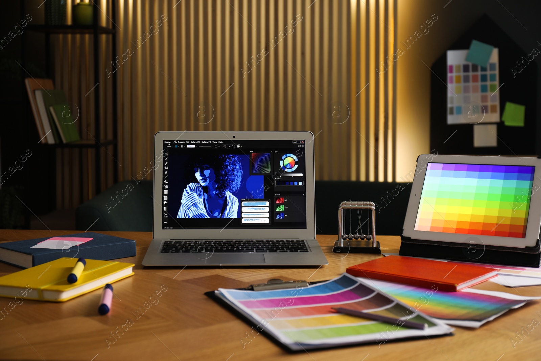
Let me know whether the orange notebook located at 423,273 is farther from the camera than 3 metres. nope
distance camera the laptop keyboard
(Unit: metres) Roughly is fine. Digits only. 1.4
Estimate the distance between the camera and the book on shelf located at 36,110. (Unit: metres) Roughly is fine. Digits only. 2.3
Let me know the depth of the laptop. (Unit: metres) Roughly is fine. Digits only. 1.4
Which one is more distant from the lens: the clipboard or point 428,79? point 428,79
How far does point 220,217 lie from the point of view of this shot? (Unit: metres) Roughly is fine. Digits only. 1.4
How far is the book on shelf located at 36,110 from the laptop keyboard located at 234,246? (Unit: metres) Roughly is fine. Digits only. 1.2
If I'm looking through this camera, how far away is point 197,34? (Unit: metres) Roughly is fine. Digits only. 2.7
